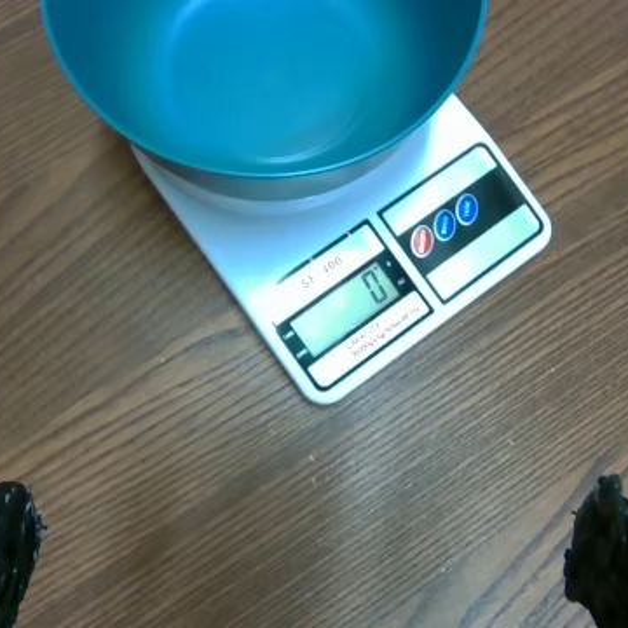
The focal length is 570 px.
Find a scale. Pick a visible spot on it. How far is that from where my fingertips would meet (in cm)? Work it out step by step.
Where the fingertips would meet: at (309, 516), depth ≈ 9.5 cm
Scale: at (353, 264), depth ≈ 27.3 cm
Forward = object depth - fingertip depth = 27.3 - 9.5 = 17.8 cm
Right of the fingertips ≈ 1.9 cm
Down from the fingertips ≈ -5.8 cm
Straight-line distance = √(forward² + right² + down²) = √(17.8² + 1.9² + (-5.8)²) = 18.8 cm
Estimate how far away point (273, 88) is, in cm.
27.2
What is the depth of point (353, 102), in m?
0.27
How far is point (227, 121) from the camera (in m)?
0.27
